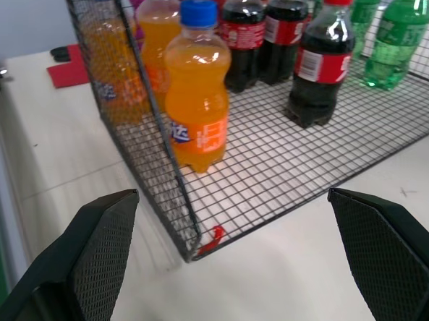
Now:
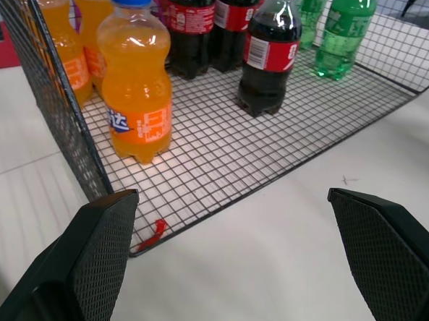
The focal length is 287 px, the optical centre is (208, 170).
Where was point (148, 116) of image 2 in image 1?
[208, 127]
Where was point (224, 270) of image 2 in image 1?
[282, 276]
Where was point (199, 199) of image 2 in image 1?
[254, 207]
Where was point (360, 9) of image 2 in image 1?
[415, 17]
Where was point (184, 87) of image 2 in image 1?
[233, 100]
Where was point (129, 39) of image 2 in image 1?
[194, 57]
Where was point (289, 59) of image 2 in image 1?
[342, 71]
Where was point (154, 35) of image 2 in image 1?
[217, 53]
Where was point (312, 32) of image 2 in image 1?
[361, 43]
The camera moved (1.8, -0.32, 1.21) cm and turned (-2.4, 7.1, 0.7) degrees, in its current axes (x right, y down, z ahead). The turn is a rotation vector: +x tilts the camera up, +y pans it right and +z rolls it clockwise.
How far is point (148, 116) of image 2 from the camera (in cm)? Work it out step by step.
Match in image 1: (208, 127)
Lens distortion: small
Corrected for the turn = (208, 127) rotated by (2.4, -7.1, -0.7) degrees = (172, 114)
Disparity in x = 172 − 148 = 24 px
Pixels from centre = 172 − 208 = -36 px
Depth = (focal length × move right − pixels from centre × move ahead) ÷ disparity = (287 × 1.8 − (-36) × 1.21) ÷ 24 = (516.6 − (-43.56)) ÷ 24 = 560.16 ÷ 24 = 23.3 cm
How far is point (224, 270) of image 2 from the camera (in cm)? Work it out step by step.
Match in image 1: (282, 276)
Lens distortion: small
Corrected for the turn = (282, 276) rotated by (2.4, -7.1, -0.7) degrees = (245, 260)
Disparity in x = 245 − 224 = 21 px
Pixels from centre = 245 − 208 = 37 px
Depth = (focal length × move right − pixels from centre × move ahead) ÷ disparity = (287 × 1.8 − 37 × 1.21) ÷ 21 = (516.6 − 44.77) ÷ 21 = 471.83 ÷ 21 = 22.5 cm
